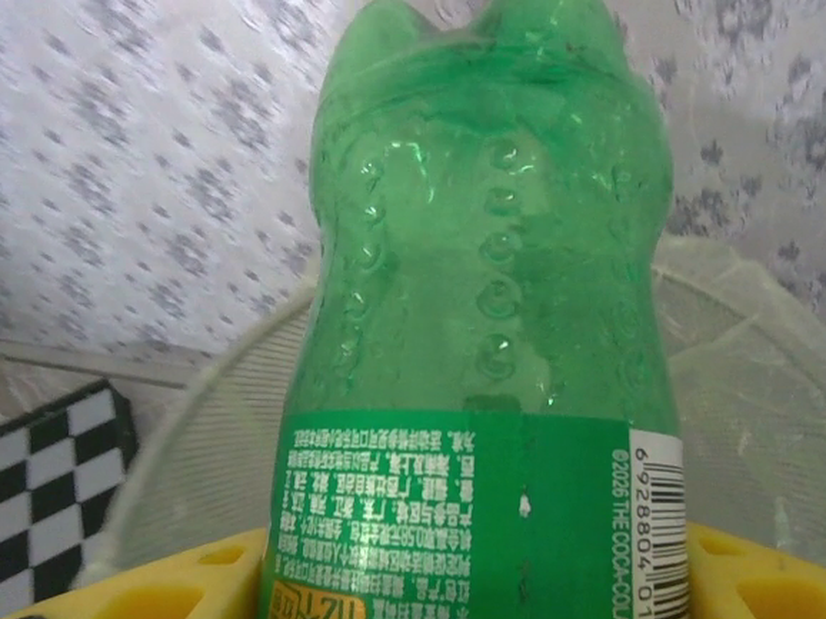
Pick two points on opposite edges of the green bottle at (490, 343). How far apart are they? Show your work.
Actual size ≈ 5.2 cm
Endpoints: (305, 343), (660, 343)
Size in the image = 660 − 305 = 355 px
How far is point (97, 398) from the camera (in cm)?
55.3
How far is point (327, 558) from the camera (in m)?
0.063
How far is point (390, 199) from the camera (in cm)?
7.9
